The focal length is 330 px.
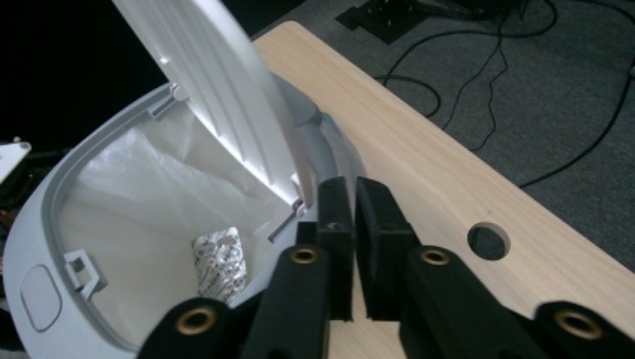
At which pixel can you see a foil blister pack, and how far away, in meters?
(220, 262), 0.307 meters

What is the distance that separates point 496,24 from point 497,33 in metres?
0.056

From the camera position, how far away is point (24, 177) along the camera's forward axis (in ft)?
1.245

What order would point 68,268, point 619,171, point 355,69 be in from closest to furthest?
point 68,268, point 355,69, point 619,171

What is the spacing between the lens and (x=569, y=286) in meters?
0.361

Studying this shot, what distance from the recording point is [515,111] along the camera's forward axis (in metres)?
1.180

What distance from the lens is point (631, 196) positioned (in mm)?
982

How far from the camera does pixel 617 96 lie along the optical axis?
1.144 m

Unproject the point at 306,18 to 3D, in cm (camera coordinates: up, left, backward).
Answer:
(78.9, 5.2, -159.1)

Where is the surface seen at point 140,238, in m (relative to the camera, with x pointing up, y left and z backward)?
(-0.051, 0.153, -0.280)

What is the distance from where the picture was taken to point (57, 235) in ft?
0.696

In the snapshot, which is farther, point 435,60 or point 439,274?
point 435,60

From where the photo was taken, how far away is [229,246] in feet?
1.006

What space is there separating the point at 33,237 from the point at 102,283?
57 millimetres

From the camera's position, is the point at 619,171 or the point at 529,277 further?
the point at 619,171

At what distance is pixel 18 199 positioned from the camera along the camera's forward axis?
0.374m

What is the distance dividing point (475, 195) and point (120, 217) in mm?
403

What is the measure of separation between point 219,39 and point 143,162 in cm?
20.0
